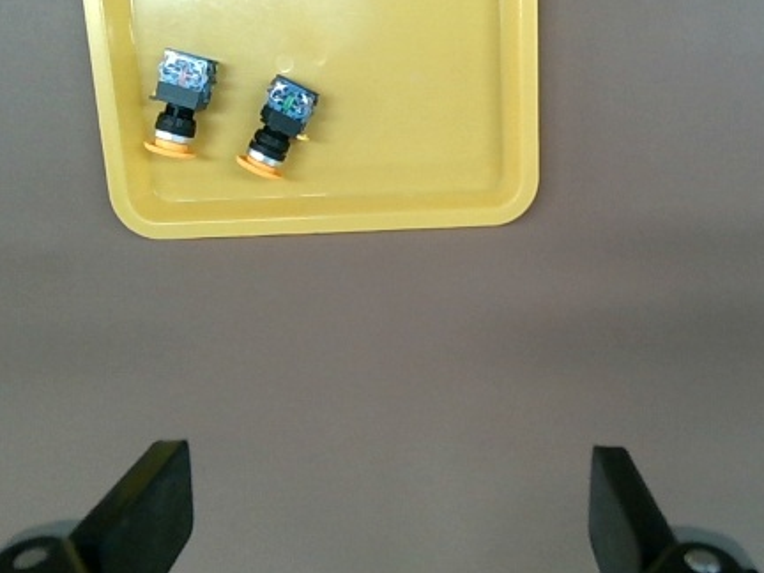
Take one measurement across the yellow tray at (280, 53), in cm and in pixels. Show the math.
Actual size ≈ 33.4 cm
Endpoints: (93, 59), (537, 45)
Size in the image = sqrt((537 - 93)^2 + (59 - 45)^2) = 444 px
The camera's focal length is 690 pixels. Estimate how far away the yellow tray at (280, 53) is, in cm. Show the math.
Distance = focal length * actual size / size in the image = 690 * 33.4 / 444 = 51.9 cm
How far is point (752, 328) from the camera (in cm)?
59.3
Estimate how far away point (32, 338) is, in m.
0.58
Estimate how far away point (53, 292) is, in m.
0.57
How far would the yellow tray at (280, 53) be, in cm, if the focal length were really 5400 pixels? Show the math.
Distance = focal length * actual size / size in the image = 5400 * 33.4 / 444 = 406.2 cm
